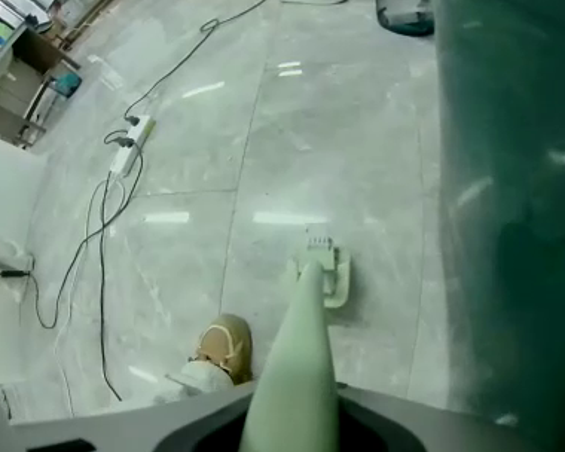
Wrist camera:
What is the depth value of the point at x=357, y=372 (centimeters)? 34.2 centimeters
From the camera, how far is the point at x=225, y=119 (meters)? 0.614 meters
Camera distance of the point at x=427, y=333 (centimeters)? 32.6 centimeters
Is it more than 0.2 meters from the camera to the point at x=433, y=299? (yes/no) yes
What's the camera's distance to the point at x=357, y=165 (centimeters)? 45.8 centimeters
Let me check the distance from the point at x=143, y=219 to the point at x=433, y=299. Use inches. 29.4 inches
